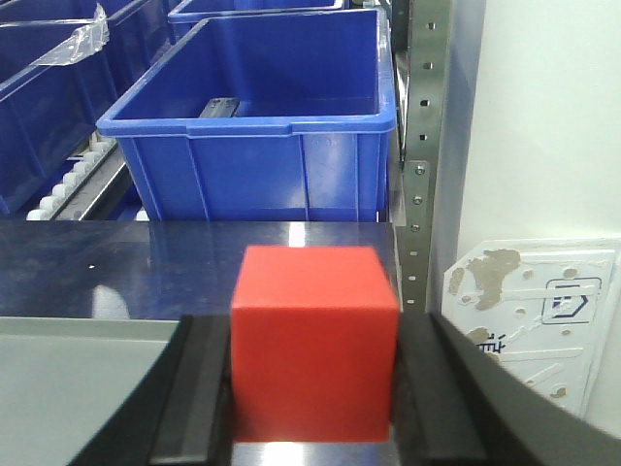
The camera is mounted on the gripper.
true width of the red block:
0.032 meters
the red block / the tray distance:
0.355 meters
